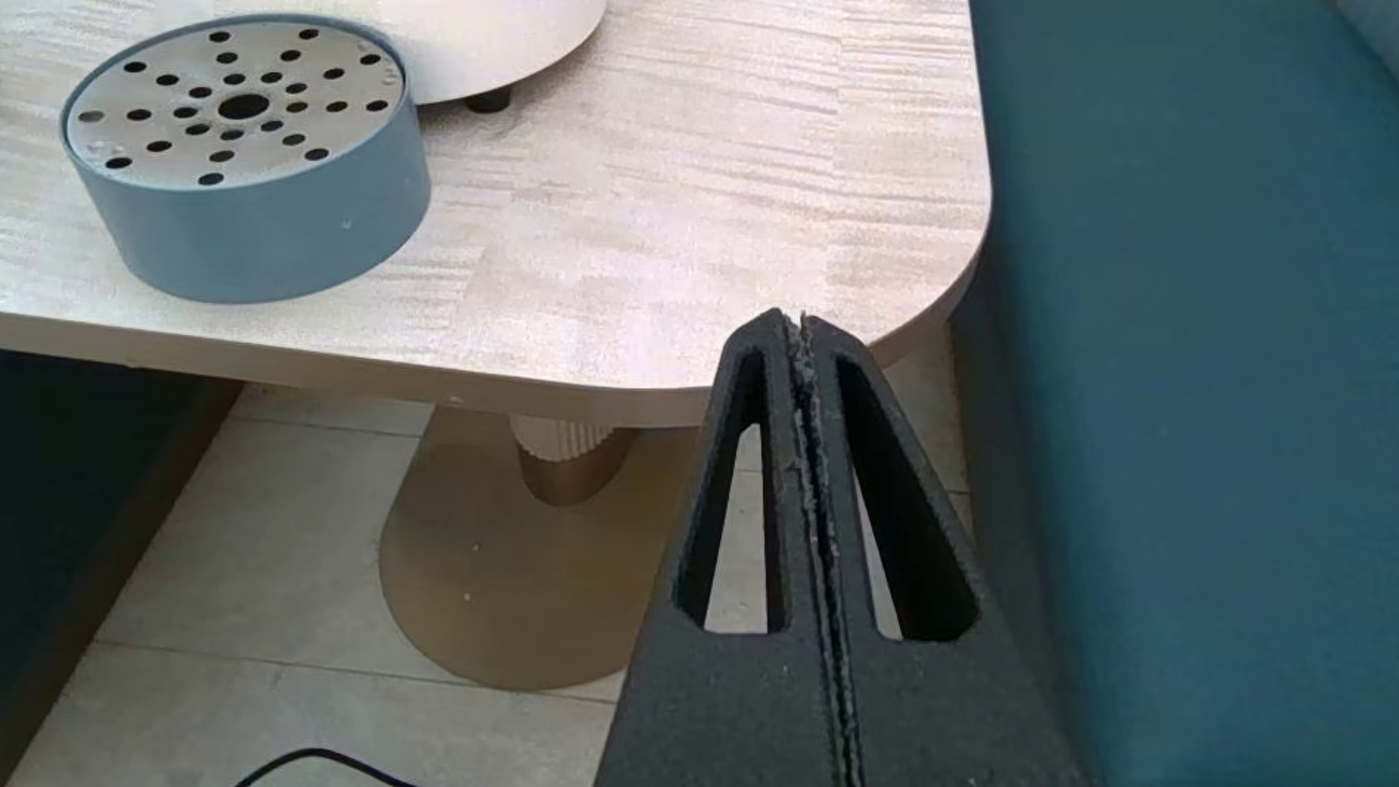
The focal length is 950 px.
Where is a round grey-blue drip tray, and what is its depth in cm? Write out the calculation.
Pixel: (238, 129)
Edges: (90, 193), (417, 124)
Apparent span = sqrt((417 - 90)^2 + (193 - 124)^2) = 334 px
Physical span: about 10.9 cm
Depth = focal length * physical span / apparent span = 950 * 10.9 / 334 = 31.0 cm
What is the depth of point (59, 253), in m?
0.348
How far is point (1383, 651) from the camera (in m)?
0.521
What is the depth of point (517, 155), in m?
0.402
